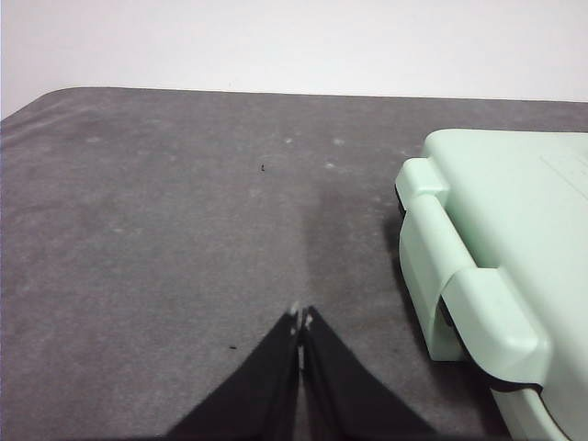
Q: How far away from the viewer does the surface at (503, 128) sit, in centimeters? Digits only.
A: 58.5
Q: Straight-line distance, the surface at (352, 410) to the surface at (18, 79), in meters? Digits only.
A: 0.772
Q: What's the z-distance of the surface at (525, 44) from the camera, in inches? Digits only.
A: 25.5
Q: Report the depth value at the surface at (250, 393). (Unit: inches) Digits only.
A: 3.0
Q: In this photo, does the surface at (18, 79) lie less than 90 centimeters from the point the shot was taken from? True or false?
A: true
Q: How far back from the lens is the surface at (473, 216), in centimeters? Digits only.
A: 23.8
